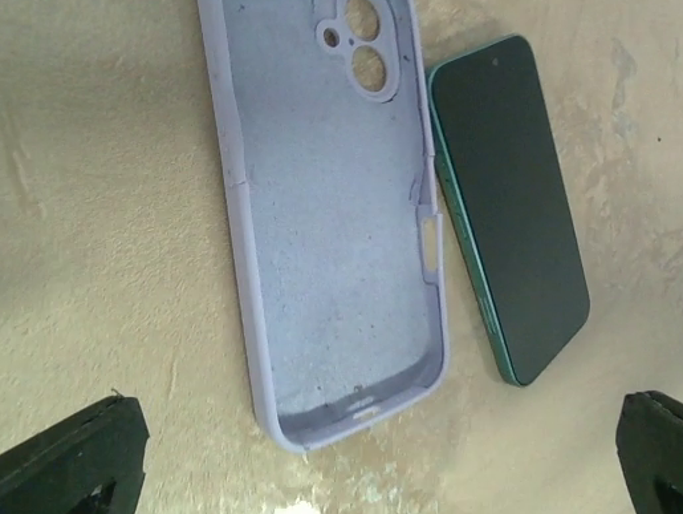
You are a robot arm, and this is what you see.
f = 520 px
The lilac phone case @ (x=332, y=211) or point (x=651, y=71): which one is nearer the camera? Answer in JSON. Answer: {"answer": "lilac phone case @ (x=332, y=211)"}
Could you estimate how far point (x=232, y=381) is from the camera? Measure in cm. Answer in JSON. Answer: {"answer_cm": 15.6}
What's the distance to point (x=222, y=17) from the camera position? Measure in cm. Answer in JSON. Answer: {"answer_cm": 14.1}
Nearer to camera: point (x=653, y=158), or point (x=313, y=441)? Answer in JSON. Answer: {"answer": "point (x=313, y=441)"}
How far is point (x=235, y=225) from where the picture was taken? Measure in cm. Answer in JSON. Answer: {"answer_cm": 14.8}
